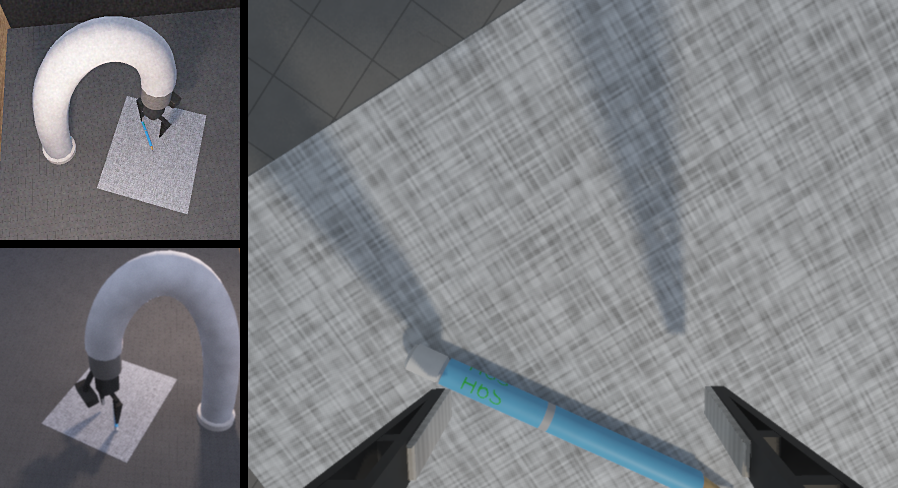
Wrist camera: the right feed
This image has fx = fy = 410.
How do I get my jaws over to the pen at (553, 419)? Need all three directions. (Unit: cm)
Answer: Left 0.7 centimetres, down 1.0 centimetres and forward 1.0 centimetres.
